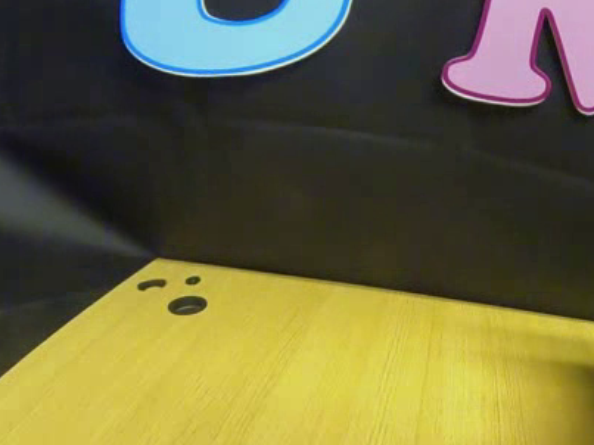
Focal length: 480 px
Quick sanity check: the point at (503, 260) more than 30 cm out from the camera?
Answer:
yes
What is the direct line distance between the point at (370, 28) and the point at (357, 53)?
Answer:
around 3.7 cm
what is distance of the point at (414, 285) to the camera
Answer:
around 63.0 cm
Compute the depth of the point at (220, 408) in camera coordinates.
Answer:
around 41.8 cm
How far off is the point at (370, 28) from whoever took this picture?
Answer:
around 49.6 cm
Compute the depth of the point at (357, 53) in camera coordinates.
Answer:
around 51.3 cm
